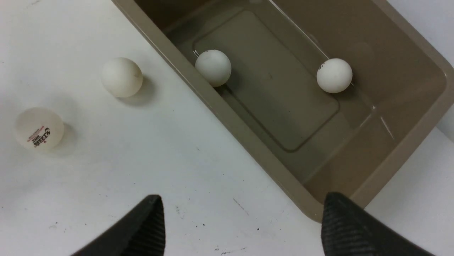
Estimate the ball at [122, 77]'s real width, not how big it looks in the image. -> Something like 3.9 centimetres.
